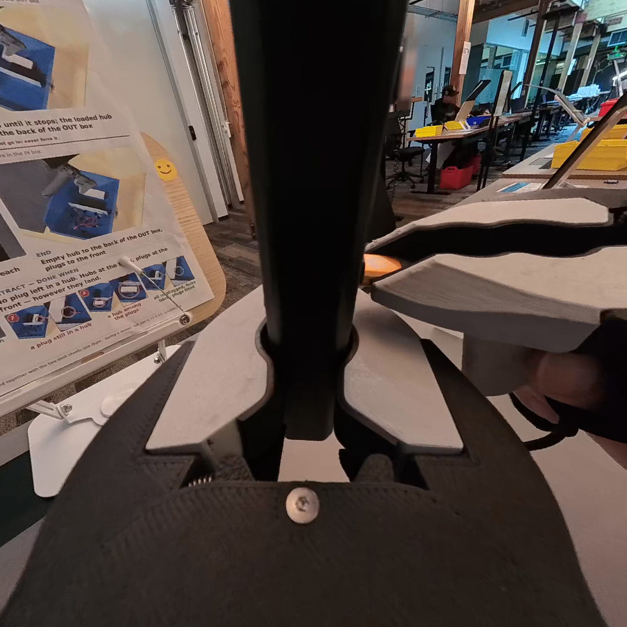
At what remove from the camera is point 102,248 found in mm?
300

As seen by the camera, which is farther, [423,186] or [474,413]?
[423,186]

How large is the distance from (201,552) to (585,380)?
0.352ft

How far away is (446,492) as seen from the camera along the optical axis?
56 millimetres

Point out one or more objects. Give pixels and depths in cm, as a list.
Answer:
- hub (317,133): 4.4 cm
- orange plug (379,265): 9.8 cm
- seated person (447,104): 436.6 cm

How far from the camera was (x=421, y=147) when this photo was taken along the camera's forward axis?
426.9 centimetres

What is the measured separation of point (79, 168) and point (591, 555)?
578mm

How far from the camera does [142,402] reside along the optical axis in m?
0.073

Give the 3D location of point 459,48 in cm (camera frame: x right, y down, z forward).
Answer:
(244.7, -446.3, 469.5)

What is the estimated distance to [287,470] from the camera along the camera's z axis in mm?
319

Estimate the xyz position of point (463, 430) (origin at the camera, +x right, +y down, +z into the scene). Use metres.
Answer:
(0.035, 0.027, 0.067)

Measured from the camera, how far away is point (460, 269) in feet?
0.264

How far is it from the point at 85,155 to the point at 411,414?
0.382m

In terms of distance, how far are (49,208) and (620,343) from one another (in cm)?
40.4

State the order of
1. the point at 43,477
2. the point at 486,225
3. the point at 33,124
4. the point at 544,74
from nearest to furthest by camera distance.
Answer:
1. the point at 486,225
2. the point at 33,124
3. the point at 43,477
4. the point at 544,74

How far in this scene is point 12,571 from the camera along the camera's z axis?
0.875ft

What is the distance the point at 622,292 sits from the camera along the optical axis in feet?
0.233
